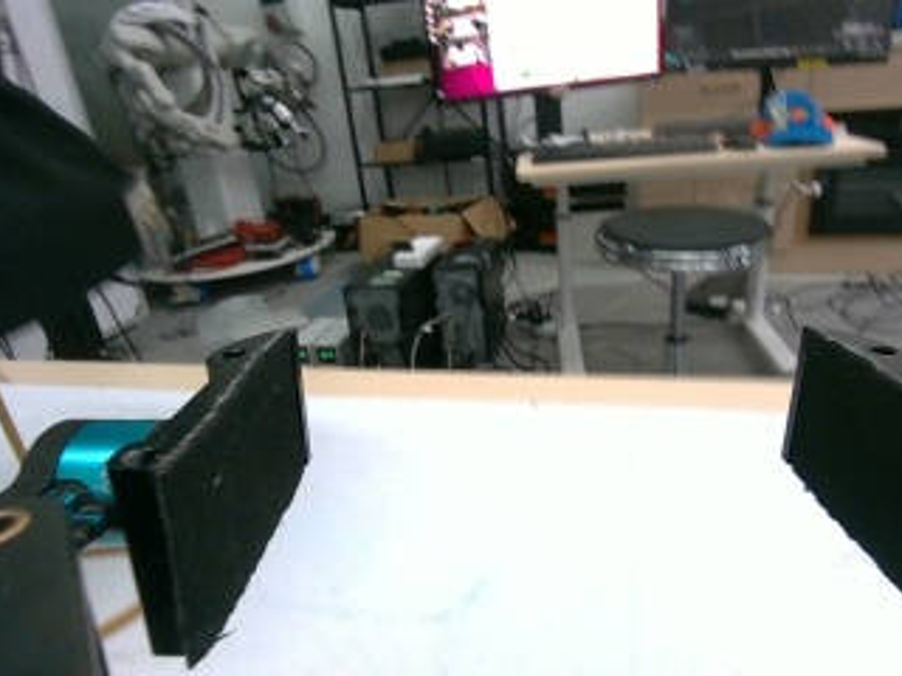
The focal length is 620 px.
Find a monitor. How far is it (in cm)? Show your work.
Location: (517, 46)
Edges: (435, 50), (658, 50)
Apparent span = 658 - 435 = 223 px
Physical span: about 59.1 cm
Depth = focal length * physical span / apparent span = 620 * 59.1 / 223 = 164.3 cm
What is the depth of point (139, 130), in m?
2.74
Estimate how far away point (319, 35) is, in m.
3.22
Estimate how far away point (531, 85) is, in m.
1.66
